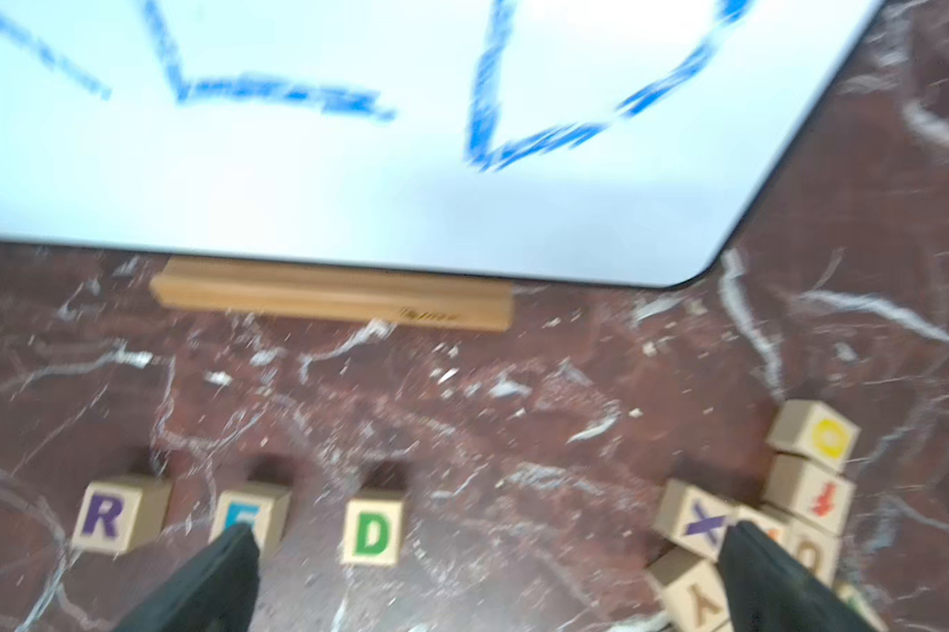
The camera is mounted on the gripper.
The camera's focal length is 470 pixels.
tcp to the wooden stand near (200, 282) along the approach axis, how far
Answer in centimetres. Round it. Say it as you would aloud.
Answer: Sixteen centimetres
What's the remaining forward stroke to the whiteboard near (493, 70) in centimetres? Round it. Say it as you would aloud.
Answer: Thirteen centimetres
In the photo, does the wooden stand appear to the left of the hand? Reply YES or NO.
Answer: YES
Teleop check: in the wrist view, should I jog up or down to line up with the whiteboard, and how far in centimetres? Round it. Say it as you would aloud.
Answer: Up: seven centimetres
